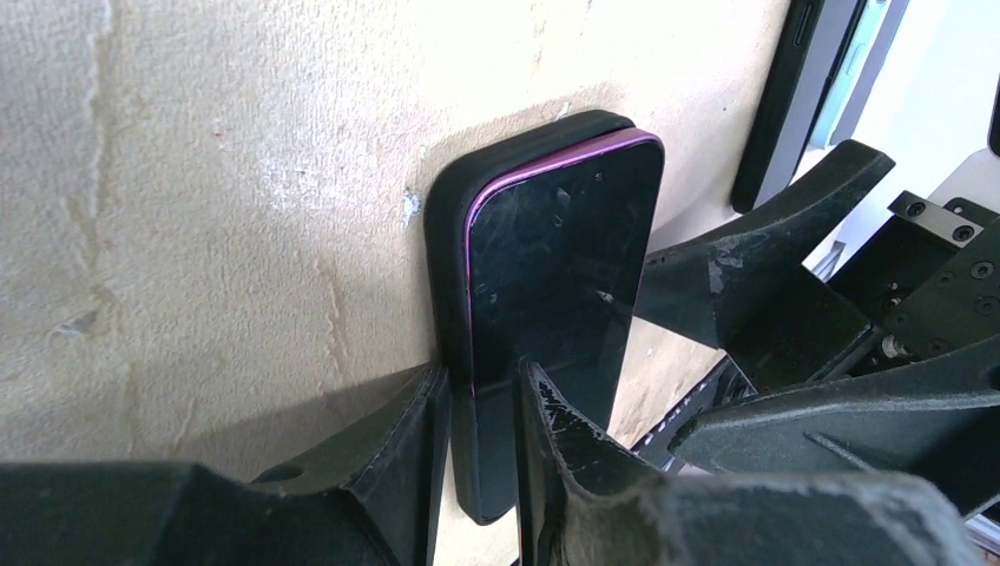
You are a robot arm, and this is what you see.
If the gripper moves 500mm in the direction it points, is it still short of the blue-edged phone, or not? Format: JSON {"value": false}
Tell the distance of the fingers tips to the black phone case at (480, 442). Measure in mm. Format: JSON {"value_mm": 27}
Which way should I jog the tool to line it up with the blue-edged phone, left or right? Format: JSON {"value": "right"}
